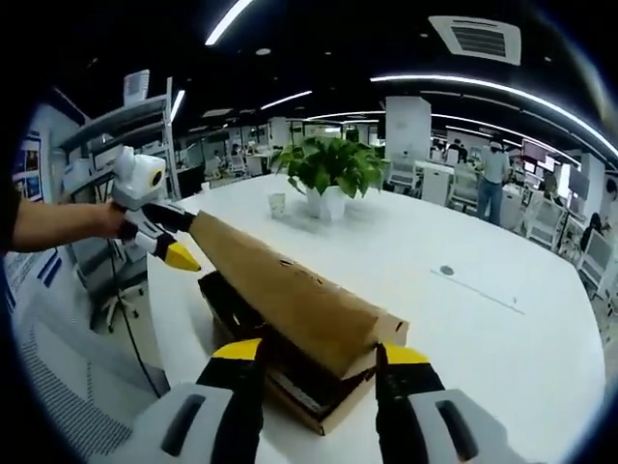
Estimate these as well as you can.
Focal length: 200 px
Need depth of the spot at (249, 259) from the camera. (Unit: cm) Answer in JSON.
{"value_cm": 15.0}

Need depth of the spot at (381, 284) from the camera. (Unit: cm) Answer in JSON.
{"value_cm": 41.7}

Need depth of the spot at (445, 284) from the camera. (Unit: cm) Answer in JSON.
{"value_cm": 39.9}

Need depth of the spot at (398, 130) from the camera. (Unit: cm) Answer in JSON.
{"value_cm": 450.4}

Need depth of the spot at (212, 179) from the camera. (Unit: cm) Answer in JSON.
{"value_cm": 479.6}

